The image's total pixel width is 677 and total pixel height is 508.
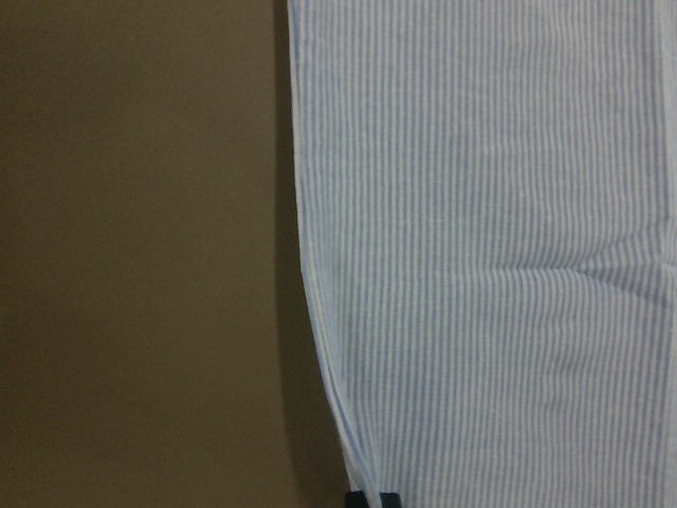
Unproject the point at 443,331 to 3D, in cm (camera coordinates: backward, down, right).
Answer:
(-16.5, 2.5, 3.5)

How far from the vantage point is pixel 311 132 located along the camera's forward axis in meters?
0.16

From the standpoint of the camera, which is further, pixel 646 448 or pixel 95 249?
pixel 646 448

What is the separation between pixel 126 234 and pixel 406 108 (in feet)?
0.32

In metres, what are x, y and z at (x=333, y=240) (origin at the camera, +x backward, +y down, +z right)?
(-0.159, -0.005, -0.002)

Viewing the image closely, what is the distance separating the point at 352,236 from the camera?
0.16 meters

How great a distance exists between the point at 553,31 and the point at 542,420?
0.448ft

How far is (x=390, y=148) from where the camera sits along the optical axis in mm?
163

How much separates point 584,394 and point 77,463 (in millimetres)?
167

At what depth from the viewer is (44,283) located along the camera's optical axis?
143 mm

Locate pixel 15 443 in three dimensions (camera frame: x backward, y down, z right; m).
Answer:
(-0.141, 0.054, -0.094)

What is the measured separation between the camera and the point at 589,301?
0.17m

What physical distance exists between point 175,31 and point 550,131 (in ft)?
0.42

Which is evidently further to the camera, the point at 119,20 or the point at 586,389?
the point at 586,389

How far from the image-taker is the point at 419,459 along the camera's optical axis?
6.46 inches

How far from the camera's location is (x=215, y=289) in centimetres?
15.2

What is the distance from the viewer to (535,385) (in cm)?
17.0

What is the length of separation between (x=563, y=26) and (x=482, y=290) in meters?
0.10

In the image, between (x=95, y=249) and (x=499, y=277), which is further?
(x=499, y=277)

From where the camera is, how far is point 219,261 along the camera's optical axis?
15.3 cm

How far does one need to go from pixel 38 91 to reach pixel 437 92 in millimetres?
123
